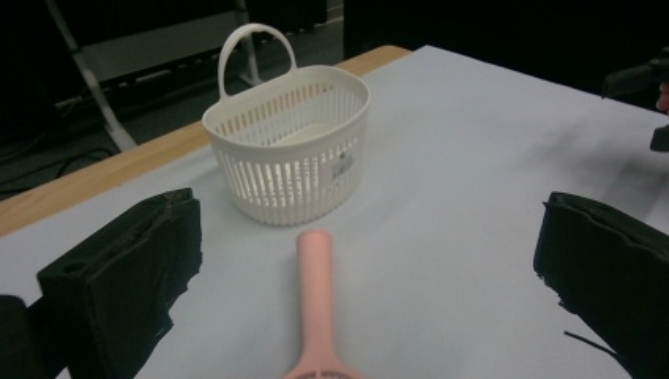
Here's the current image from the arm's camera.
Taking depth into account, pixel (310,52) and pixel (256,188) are 214.9 cm apart.
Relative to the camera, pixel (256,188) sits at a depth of 30.5 cm.
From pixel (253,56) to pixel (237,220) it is 178.1 cm.
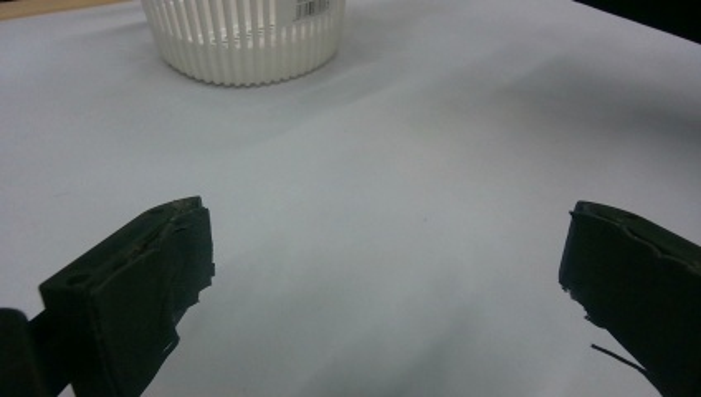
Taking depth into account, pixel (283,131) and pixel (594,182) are 20.6 cm apart.
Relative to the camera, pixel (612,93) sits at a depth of 32.3 cm.
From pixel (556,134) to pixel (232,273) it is 24.7 cm.
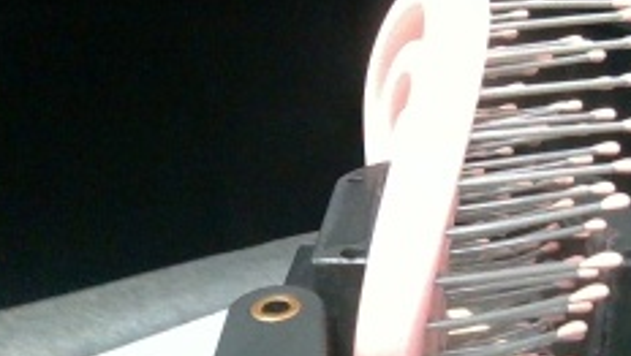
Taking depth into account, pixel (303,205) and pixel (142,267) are 37.1 cm apart.
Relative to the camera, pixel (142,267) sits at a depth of 132.1 cm.
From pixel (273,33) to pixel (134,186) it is 40.7 cm.
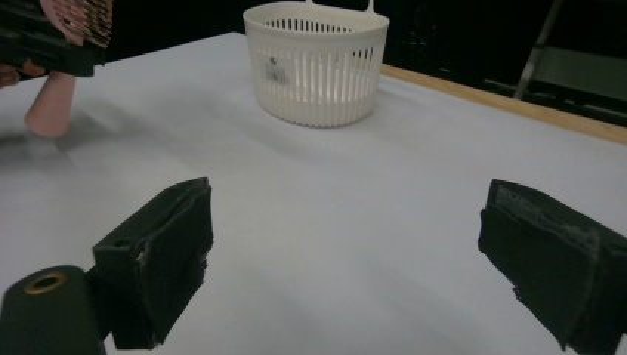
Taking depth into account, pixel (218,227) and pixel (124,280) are 18.2 cm apart.
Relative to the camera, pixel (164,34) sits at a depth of 121.4 cm.
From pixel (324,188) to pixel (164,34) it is 123.1 cm.
